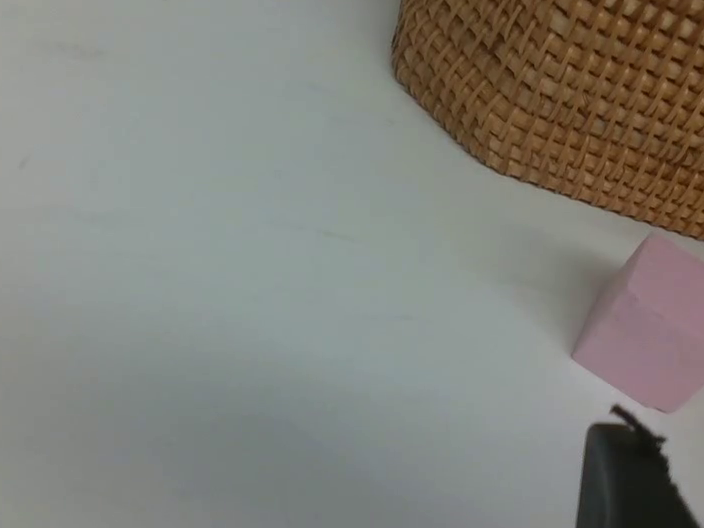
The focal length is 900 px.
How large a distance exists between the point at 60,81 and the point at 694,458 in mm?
223

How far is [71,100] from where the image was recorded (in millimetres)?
276

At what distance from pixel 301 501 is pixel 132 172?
0.361 ft

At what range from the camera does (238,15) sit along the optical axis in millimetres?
336

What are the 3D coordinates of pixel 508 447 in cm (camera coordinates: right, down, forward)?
(4.3, 5.0, 24.6)

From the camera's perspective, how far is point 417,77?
332 mm

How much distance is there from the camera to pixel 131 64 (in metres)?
0.296

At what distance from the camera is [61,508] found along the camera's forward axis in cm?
19.4

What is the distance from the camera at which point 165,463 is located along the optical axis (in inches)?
8.24

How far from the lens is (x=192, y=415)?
0.720ft

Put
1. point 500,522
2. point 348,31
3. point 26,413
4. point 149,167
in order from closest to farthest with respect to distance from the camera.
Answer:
point 26,413
point 500,522
point 149,167
point 348,31

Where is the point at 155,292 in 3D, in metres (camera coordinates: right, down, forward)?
(-0.052, 0.008, 0.240)

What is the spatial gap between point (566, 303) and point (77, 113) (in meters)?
0.164

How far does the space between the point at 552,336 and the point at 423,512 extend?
0.273 feet

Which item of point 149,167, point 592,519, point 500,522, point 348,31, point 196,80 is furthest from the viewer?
point 348,31

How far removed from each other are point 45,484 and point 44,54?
14.7 centimetres

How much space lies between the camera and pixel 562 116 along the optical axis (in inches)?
11.99

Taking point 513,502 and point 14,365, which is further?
point 513,502

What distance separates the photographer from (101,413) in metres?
0.212

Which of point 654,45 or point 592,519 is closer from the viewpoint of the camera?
point 592,519

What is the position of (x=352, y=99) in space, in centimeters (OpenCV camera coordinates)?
(0.0, -5.9, 32.5)

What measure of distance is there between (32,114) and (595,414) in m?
0.187
